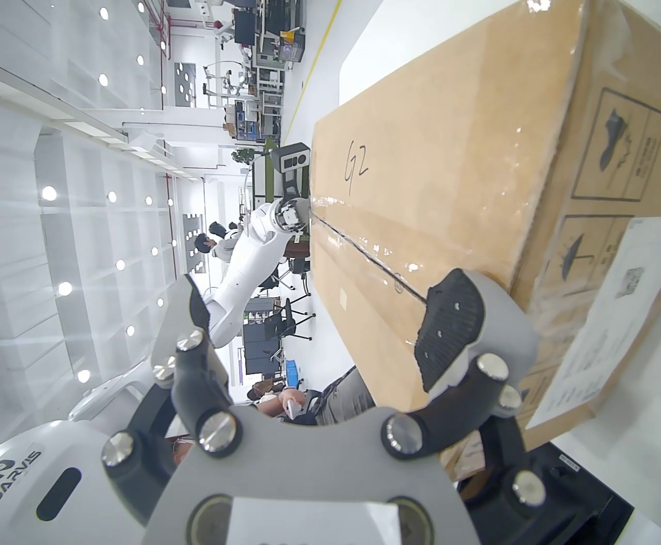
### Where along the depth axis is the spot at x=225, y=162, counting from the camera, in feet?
20.6 feet

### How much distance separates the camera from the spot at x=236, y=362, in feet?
17.6 feet

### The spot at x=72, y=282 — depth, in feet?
13.7 feet

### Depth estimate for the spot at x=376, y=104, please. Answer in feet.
0.5 feet

